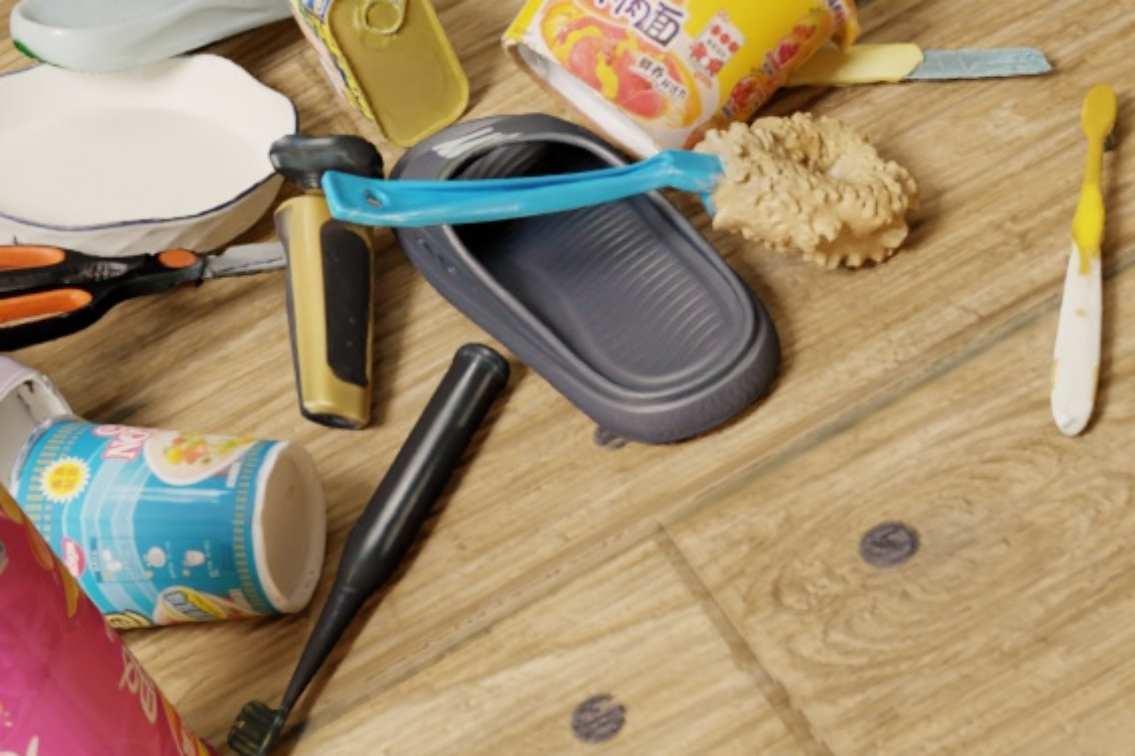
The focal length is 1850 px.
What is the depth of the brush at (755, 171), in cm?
76.1
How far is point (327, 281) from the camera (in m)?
0.84
